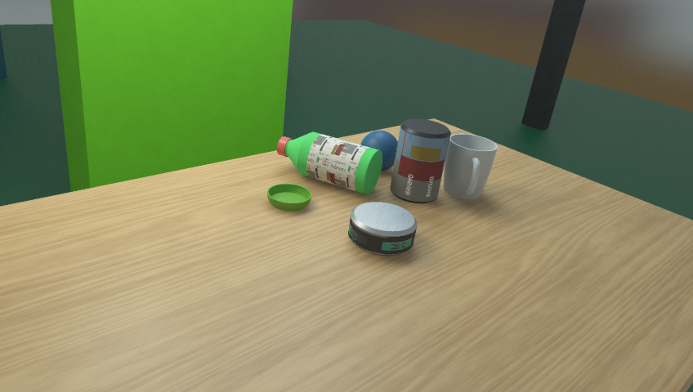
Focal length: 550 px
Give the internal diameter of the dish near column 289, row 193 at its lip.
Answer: 58mm
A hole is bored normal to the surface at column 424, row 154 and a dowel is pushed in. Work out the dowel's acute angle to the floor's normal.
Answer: 90°
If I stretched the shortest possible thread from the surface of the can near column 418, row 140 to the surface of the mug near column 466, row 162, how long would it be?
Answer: 15mm
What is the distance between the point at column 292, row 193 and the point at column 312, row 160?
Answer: 62mm
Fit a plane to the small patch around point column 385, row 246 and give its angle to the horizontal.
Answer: 90°
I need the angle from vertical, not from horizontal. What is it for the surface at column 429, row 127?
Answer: 90°
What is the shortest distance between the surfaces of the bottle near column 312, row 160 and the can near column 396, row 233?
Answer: 66mm
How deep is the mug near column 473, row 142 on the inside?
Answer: 81mm
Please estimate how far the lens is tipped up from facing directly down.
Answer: 64°
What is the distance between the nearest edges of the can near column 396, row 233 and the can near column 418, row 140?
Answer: 84mm
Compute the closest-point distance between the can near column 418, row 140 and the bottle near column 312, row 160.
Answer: 18mm
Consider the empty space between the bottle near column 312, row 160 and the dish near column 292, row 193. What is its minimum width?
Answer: 42mm
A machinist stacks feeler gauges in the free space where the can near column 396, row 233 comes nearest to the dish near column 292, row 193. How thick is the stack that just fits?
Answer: 73mm
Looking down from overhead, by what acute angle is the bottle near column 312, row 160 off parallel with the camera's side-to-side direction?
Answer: 25°
